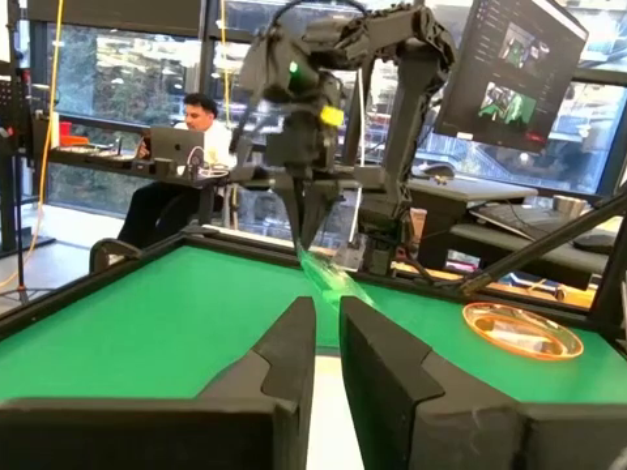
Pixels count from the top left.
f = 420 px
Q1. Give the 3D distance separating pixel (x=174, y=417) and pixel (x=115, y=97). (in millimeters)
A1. 3743 millimeters

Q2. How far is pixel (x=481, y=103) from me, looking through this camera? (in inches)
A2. 39.9 inches

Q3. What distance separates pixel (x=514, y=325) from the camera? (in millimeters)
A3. 648 millimeters

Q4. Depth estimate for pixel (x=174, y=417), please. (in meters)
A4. 0.034 meters

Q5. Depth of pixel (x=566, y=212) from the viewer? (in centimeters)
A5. 128.4 centimeters

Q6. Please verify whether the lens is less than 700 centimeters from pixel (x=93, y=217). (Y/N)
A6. Y

